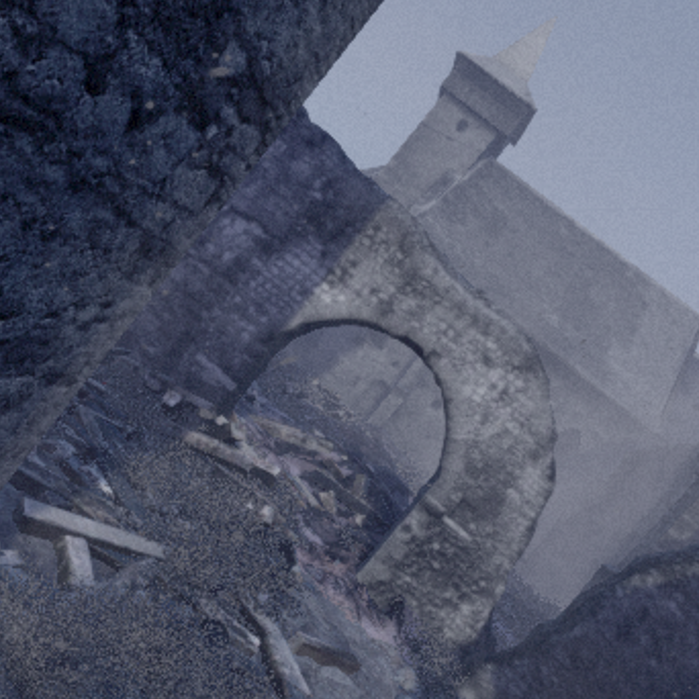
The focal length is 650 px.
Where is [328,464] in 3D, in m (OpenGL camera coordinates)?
(-0.40, -2.12, -11.92)

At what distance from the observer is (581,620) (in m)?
7.12

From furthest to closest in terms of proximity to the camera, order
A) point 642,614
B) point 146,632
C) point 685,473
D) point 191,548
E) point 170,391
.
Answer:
point 685,473, point 170,391, point 642,614, point 191,548, point 146,632

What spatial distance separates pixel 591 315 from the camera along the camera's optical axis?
1112 inches

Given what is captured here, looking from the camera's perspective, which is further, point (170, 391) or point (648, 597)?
point (170, 391)

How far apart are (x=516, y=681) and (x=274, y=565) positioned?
9.66ft

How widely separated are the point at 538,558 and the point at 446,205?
15.7 m

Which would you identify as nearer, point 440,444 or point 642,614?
point 642,614

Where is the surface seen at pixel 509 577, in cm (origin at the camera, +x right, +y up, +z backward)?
(424, -606, -1732)

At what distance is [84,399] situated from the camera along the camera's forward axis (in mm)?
7245

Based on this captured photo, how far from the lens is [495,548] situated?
325 inches

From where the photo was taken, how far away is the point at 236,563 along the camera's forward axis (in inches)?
234

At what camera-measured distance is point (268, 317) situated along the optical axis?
896 centimetres

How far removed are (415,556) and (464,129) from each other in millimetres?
25262

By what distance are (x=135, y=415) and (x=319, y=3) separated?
19.7ft

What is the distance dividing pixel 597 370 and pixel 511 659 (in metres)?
21.4

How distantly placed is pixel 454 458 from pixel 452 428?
0.39 m

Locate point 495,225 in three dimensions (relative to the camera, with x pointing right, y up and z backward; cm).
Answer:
(642, 543, -2908)

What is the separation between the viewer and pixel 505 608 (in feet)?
42.3

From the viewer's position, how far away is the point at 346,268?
890cm

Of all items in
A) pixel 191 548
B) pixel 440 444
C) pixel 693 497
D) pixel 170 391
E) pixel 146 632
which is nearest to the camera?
pixel 146 632

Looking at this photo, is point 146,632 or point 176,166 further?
point 146,632

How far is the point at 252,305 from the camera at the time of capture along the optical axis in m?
9.01
